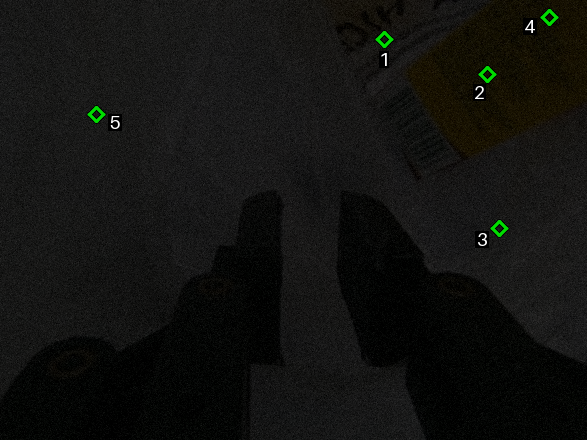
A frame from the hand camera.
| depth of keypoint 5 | 117 millimeters |
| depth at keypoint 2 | 131 millimeters |
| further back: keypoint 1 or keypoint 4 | keypoint 1 |
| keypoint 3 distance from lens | 168 millimeters |
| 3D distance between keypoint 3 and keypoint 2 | 67 millimeters |
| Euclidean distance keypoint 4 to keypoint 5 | 132 millimeters |
